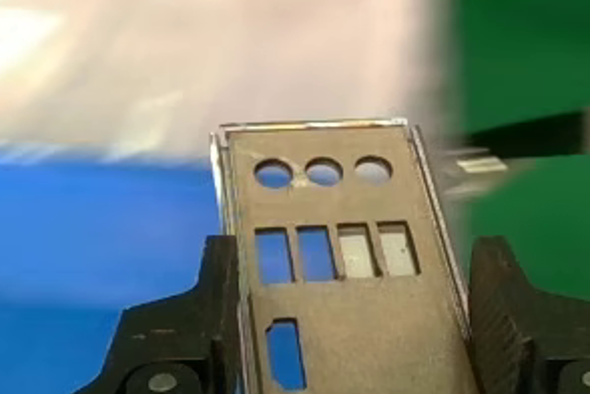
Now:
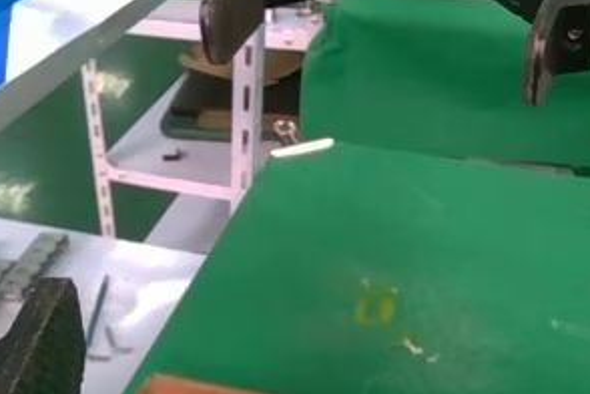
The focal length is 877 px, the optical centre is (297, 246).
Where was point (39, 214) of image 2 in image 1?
hidden
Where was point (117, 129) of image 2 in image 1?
hidden
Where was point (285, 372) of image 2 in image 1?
out of view
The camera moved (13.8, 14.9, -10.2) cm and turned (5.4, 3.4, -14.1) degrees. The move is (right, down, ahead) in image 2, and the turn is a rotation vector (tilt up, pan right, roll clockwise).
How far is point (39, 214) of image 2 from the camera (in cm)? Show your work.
Same point in image 1: hidden, so can't triangulate
Depth ≈ 211.4 cm
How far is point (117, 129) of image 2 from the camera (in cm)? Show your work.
Same point in image 1: hidden, so can't triangulate
Depth ≈ 235.2 cm
